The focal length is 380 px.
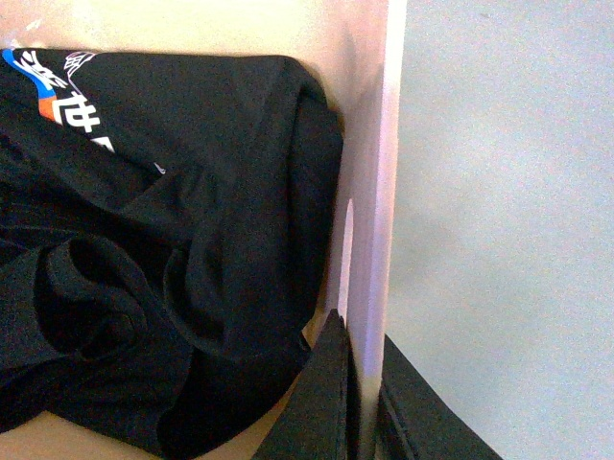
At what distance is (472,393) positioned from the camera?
0.343m

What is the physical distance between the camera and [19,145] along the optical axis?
9.96 inches

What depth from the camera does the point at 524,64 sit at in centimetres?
35.8

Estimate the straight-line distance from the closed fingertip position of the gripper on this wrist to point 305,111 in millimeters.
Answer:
122

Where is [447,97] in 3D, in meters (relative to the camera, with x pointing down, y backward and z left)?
(-0.131, -0.360, -0.133)

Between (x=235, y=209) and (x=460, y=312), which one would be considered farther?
(x=460, y=312)

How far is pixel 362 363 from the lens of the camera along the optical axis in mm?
76

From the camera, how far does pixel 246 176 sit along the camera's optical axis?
0.597ft

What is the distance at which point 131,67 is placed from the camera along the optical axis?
224 mm

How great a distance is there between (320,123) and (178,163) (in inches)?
4.21

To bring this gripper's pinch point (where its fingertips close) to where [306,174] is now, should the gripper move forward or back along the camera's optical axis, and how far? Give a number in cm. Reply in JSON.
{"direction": "forward", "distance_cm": 8.4}

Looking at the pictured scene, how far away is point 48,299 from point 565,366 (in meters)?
0.413

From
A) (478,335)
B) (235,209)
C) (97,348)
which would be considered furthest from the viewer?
(478,335)

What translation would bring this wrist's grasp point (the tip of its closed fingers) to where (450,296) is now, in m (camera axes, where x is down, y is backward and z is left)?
(0.034, -0.250, -0.124)

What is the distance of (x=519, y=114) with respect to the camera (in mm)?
357

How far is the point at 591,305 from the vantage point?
0.341 meters

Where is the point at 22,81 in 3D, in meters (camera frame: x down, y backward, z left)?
(-0.103, -0.255, 0.192)

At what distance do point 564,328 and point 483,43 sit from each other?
0.904 ft

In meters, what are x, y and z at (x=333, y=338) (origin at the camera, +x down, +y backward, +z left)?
(0.023, -0.084, -0.006)

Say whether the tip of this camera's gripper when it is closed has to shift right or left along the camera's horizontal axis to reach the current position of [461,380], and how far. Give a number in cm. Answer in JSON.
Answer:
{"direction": "right", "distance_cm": 13.2}

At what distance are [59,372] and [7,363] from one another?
2.8 centimetres

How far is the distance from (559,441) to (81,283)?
40.6cm

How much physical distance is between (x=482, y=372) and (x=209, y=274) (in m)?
0.273

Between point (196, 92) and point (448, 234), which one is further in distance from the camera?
point (448, 234)

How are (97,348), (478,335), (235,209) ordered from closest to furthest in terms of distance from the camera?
(235,209)
(97,348)
(478,335)

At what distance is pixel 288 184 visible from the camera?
18.5cm

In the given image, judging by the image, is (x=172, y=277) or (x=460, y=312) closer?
(x=172, y=277)
